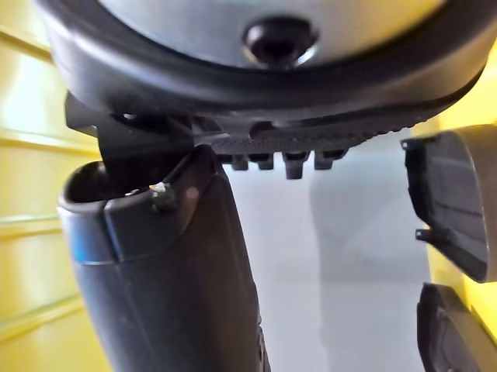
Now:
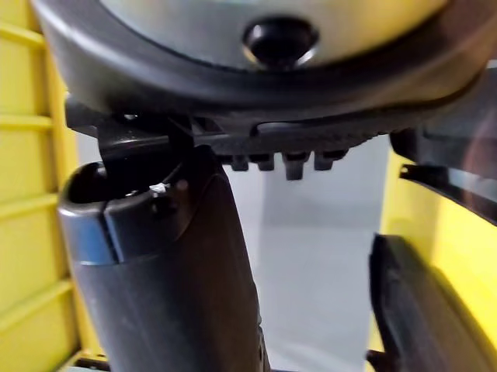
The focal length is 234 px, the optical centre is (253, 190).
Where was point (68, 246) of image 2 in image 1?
on the gripper
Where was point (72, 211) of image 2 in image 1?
on the gripper
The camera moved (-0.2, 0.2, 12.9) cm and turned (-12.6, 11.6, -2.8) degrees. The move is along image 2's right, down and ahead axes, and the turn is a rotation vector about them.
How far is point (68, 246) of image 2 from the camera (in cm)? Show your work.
Match in image 1: it moves with the camera, so can't triangulate
Depth ≈ 6.0 cm
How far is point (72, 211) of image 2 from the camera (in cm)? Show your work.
Match in image 1: it moves with the camera, so can't triangulate
Depth ≈ 6.1 cm
